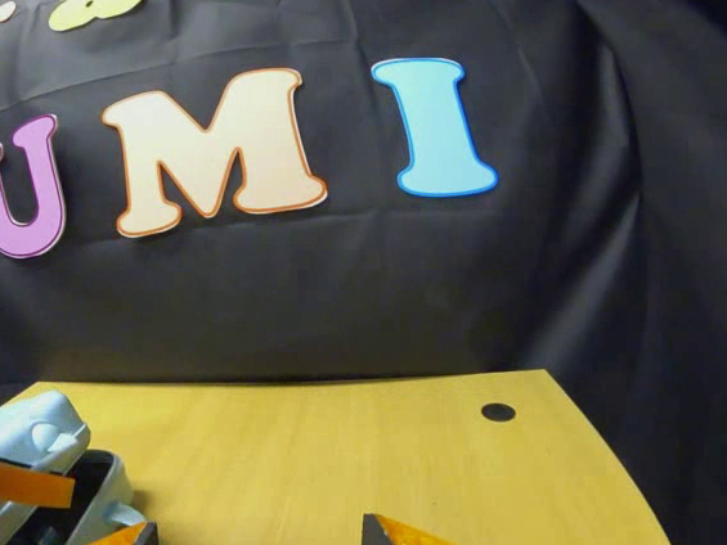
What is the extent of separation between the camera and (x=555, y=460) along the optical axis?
0.49 m

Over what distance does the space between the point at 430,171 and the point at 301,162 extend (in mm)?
222

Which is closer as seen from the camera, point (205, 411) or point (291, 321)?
point (205, 411)

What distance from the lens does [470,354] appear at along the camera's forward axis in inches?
30.50

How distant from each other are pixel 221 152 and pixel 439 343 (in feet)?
1.81

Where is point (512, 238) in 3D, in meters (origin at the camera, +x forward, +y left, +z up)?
(0.742, -0.282, 0.082)

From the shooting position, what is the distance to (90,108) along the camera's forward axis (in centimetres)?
61.7

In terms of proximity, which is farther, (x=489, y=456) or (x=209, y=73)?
(x=209, y=73)

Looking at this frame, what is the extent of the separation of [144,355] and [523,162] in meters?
0.84

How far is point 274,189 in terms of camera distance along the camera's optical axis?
684mm

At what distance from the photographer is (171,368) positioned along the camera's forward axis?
2.348 feet

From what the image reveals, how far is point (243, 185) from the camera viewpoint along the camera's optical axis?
0.68 metres

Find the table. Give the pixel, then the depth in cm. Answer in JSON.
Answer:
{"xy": [359, 458], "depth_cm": 51.8}

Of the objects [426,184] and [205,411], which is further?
[426,184]

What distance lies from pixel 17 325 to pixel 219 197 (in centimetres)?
55.2

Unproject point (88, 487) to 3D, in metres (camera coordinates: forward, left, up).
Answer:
(0.351, 0.326, -0.290)

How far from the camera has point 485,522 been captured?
384 millimetres

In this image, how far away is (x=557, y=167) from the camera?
729 mm
